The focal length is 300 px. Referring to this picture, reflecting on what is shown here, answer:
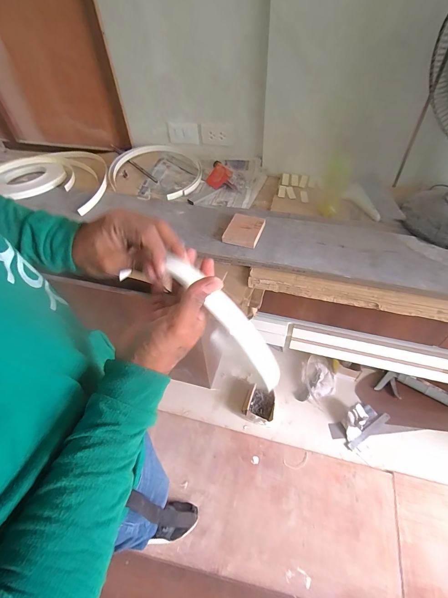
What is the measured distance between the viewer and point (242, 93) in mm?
1072

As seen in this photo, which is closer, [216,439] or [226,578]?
[226,578]

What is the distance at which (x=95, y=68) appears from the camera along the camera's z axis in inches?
40.50

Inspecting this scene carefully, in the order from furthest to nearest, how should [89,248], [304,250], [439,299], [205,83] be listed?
[205,83], [304,250], [439,299], [89,248]

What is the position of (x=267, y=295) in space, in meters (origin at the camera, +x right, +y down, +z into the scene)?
(0.120, -0.011, 0.811)

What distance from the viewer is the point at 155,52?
109.0 cm

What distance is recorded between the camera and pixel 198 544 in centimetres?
101.0

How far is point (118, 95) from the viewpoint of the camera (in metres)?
1.07

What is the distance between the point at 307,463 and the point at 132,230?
3.848 ft

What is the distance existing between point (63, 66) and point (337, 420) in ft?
5.65

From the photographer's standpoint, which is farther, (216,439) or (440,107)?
(216,439)

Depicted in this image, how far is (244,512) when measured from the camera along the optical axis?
3.507ft

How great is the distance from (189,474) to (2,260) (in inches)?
43.83

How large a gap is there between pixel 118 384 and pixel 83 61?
122.3 cm

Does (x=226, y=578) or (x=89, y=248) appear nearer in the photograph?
(x=89, y=248)

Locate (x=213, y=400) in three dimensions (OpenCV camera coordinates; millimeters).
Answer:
(-48, 458, 1339)

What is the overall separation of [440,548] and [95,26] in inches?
79.10

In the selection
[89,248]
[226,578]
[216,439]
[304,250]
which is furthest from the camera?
[216,439]

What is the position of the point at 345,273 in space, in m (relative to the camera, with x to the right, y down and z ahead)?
(0.303, -0.063, 0.741)

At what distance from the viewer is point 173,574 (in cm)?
95.7

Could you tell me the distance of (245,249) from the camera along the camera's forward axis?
82.2 centimetres

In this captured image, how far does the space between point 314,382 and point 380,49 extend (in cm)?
128.3

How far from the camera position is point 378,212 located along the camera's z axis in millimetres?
897
